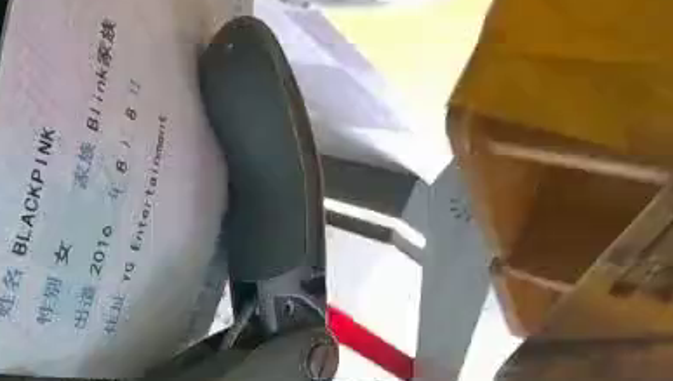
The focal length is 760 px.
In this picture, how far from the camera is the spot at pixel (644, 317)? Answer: 9 cm
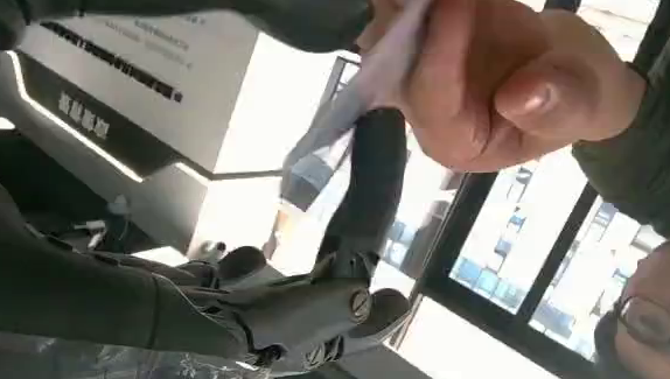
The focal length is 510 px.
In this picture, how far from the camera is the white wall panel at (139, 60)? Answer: 342 cm
